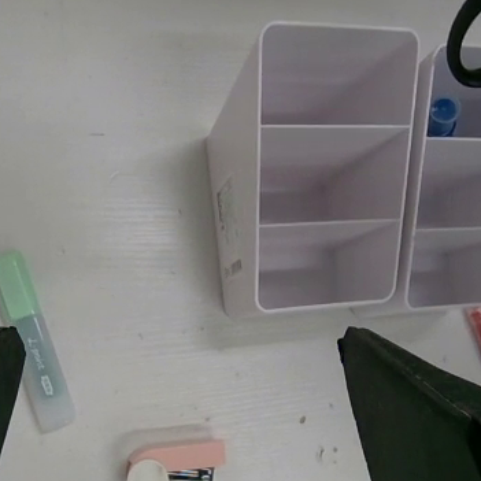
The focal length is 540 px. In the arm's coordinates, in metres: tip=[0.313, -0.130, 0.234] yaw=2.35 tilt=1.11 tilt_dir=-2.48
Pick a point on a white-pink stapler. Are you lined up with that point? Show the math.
White-pink stapler: pixel (178, 469)
Where the gripper would land if it went straight down: (120, 370)
Offset right in the picture: about 0.036 m
Offset up in the picture: about -0.063 m
Picture right, in the arm's axes = (cos(yaw), sin(yaw)) = (cos(2.35), sin(2.35)) = (-0.703, 0.711)
Picture up, in the arm's axes = (-sin(yaw), cos(yaw)) = (-0.711, -0.703)
Move = offset right * picture right + offset up * picture up = 0.036 * (-0.703, 0.711) + (-0.063) * (-0.711, -0.703) = (0.019, 0.070) m
Target = tip + move = (0.313, -0.130) + (0.019, 0.070) = (0.332, -0.060) m
Distance to move = sqrt(0.019^2 + 0.070^2) = 0.073 m
Lined up (within 0.02 m)? 0.073 >= 0.02, so no
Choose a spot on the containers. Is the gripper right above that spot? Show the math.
Containers: pixel (233, 218)
Where the gripper would land if it went straight down: (120, 370)
Offset right in the picture: about 0.065 m
Offset up in the picture: about 0.093 m
Picture right, in the arm's axes = (cos(yaw), sin(yaw)) = (cos(2.35), sin(2.35)) = (-0.703, 0.711)
Picture up, in the arm's axes = (-sin(yaw), cos(yaw)) = (-0.711, -0.703)
Move = offset right * picture right + offset up * picture up = 0.065 * (-0.703, 0.711) + 0.093 * (-0.711, -0.703) = (-0.112, -0.019) m
Target = tip + move = (0.313, -0.130) + (-0.112, -0.019) = (0.201, -0.149) m
Distance to move = sqrt((-0.112)^2 + (-0.019)^2) = 0.114 m
Lined up (within 0.02 m)? 0.114 >= 0.02, so no
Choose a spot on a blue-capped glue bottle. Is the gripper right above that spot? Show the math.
Blue-capped glue bottle: pixel (441, 115)
Where the gripper would land if it went straight down: (120, 370)
Offset right in the picture: about 0.173 m
Offset up in the picture: about 0.141 m
Picture right, in the arm's axes = (cos(yaw), sin(yaw)) = (cos(2.35), sin(2.35)) = (-0.703, 0.711)
Picture up, in the arm's axes = (-sin(yaw), cos(yaw)) = (-0.711, -0.703)
Move = offset right * picture right + offset up * picture up = 0.173 * (-0.703, 0.711) + 0.141 * (-0.711, -0.703) = (-0.222, 0.024) m
Target = tip + move = (0.313, -0.130) + (-0.222, 0.024) = (0.091, -0.106) m
Distance to move = sqrt((-0.222)^2 + 0.024^2) = 0.223 m
Lined up (within 0.02 m)? 0.223 >= 0.02, so no
